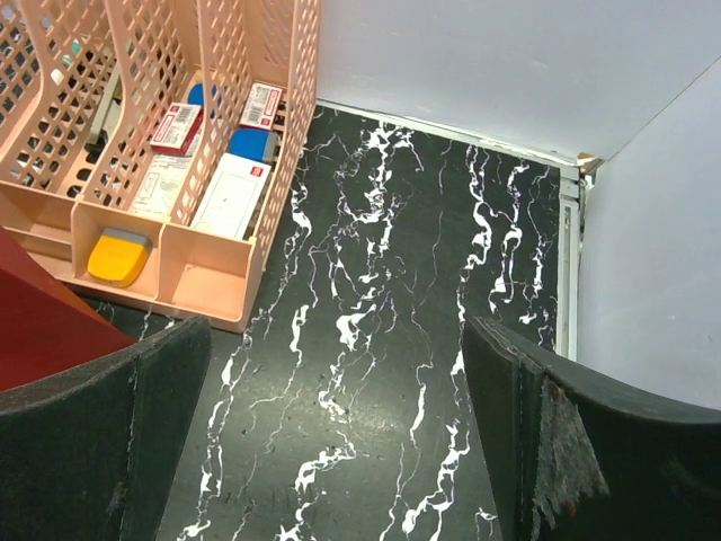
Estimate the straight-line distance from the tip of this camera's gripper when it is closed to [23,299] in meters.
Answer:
0.221

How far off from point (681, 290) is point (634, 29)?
0.268m

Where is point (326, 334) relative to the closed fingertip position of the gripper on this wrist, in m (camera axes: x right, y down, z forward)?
(-0.029, 0.046, 0.322)

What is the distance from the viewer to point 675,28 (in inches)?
17.28

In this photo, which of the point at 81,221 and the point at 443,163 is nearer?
the point at 81,221

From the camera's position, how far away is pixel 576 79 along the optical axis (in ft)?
1.675

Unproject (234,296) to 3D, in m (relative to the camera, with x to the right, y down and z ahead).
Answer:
(-0.133, 0.023, 0.467)

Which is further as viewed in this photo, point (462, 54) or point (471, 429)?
point (462, 54)

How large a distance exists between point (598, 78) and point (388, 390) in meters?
0.425

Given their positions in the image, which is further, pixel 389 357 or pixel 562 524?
pixel 389 357

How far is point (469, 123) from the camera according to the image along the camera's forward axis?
0.598 meters

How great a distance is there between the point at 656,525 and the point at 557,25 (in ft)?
1.707

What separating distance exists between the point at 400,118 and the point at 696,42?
0.326 m

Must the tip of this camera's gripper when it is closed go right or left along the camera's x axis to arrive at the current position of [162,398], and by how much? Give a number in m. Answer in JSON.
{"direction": "left", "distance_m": 0.041}

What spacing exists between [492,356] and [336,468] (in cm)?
34.9

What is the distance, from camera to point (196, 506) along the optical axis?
39.4 cm

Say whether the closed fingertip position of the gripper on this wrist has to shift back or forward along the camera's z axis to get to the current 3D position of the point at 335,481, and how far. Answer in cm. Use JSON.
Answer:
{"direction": "forward", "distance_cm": 26.9}

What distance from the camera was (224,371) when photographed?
44.1 cm

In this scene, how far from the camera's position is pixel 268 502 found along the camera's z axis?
1.324 feet

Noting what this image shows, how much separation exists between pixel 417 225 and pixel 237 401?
283 millimetres

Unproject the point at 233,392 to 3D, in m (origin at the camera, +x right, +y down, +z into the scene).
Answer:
(-0.126, 0.116, 0.435)

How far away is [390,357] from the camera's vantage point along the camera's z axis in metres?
0.471

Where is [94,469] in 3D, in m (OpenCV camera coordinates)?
(-0.049, 0.036, 0.080)

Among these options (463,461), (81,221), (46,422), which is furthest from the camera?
(463,461)

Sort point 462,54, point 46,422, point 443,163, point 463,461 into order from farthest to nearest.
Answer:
1. point 443,163
2. point 462,54
3. point 463,461
4. point 46,422

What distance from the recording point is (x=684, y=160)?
1.504 ft

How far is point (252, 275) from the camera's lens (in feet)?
1.399
